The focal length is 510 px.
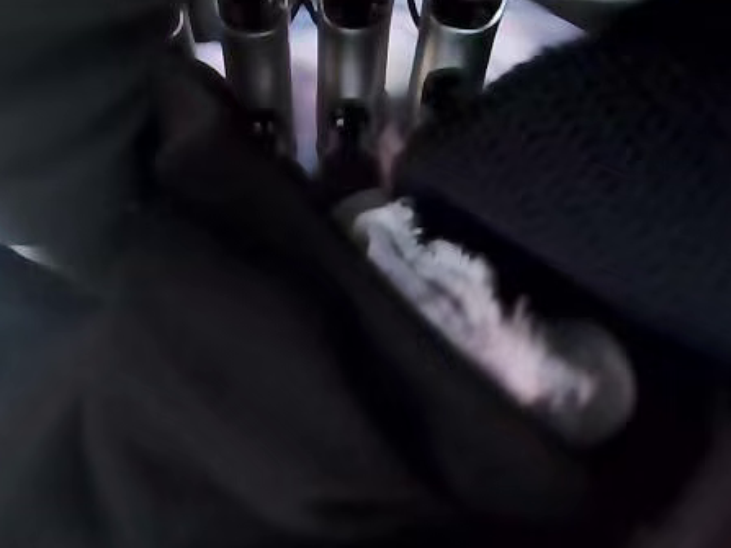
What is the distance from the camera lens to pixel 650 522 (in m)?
0.095

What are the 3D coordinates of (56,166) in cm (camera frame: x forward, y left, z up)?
(6.8, 4.4, 1.5)

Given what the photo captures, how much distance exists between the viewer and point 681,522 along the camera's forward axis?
9.6 cm

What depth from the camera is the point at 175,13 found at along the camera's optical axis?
6.1 cm

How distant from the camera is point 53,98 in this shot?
0.059m

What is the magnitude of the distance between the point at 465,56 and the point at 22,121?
7.3 centimetres

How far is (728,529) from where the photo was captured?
93 mm

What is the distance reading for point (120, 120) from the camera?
0.070 m

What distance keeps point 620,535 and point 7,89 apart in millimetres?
112

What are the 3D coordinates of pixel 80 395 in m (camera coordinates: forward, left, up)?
(0.084, 0.049, -0.021)

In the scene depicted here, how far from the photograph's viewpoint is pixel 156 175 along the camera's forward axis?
87 millimetres

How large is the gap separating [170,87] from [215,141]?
12 millimetres

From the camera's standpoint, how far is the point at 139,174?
83 millimetres

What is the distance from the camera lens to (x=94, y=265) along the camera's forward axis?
8.7 cm

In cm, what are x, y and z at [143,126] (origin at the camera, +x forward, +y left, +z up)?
(7.6, 3.5, 2.3)
